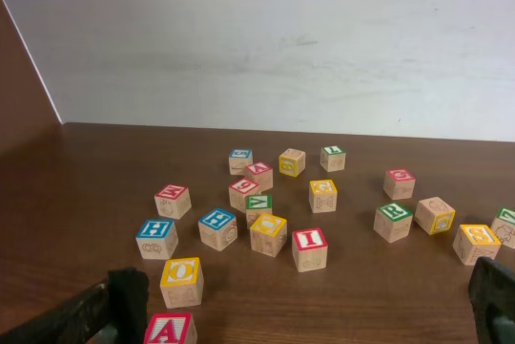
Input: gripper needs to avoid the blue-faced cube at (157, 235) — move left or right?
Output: Right
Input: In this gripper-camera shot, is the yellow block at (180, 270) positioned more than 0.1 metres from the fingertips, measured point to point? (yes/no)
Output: Yes
